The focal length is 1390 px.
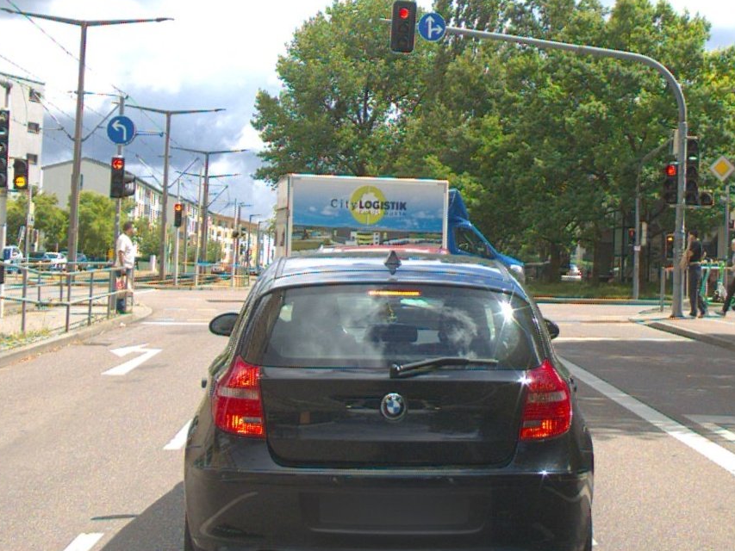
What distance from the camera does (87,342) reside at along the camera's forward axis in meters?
20.8

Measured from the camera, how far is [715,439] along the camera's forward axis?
10.9 m

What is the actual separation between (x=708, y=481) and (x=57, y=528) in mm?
4139

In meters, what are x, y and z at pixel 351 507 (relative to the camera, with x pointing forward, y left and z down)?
(5.26, 0.06, 0.83)

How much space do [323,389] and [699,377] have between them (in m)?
11.7

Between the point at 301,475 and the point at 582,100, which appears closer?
the point at 301,475

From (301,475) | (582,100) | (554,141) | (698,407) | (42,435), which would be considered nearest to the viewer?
(301,475)

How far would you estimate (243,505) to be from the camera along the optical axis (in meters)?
5.32

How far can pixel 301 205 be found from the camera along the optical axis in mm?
37544

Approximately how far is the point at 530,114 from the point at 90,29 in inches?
741

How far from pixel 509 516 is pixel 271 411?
0.98 meters

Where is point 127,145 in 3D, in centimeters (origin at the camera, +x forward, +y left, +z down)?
(2915, 501, -259)

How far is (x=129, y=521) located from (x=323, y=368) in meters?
2.66

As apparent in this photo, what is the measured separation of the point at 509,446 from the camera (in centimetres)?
529

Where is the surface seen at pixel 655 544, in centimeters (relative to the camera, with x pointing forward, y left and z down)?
(704, -146, 129)

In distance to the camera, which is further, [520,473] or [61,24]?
[61,24]

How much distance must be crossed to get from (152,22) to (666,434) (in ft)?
145

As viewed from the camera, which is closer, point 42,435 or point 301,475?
point 301,475

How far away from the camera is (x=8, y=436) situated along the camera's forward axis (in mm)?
10571

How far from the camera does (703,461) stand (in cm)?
984

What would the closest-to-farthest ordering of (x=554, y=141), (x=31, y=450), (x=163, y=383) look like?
1. (x=31, y=450)
2. (x=163, y=383)
3. (x=554, y=141)

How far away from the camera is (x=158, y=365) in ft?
55.2

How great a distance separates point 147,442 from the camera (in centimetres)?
1041
